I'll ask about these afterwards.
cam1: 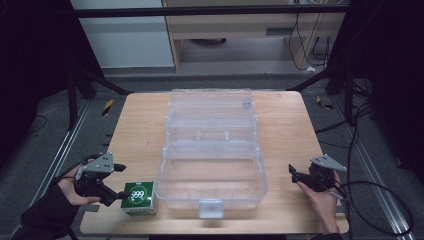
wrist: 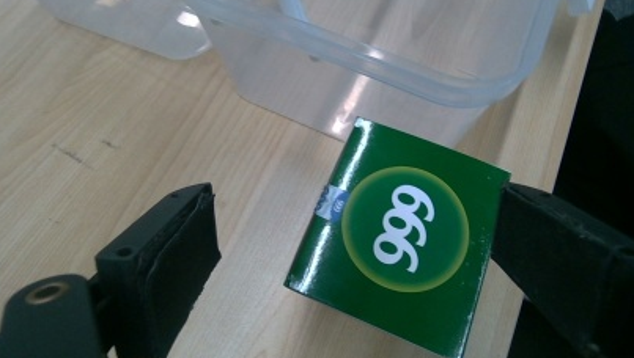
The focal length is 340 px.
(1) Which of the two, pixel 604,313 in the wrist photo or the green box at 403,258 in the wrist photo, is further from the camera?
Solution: the green box at 403,258 in the wrist photo
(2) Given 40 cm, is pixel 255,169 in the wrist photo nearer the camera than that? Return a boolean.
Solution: true
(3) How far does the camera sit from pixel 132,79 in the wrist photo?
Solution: 26.9 cm
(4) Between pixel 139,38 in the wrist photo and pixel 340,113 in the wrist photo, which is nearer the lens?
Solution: pixel 340,113 in the wrist photo
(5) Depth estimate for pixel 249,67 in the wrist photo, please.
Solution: 21.2 cm
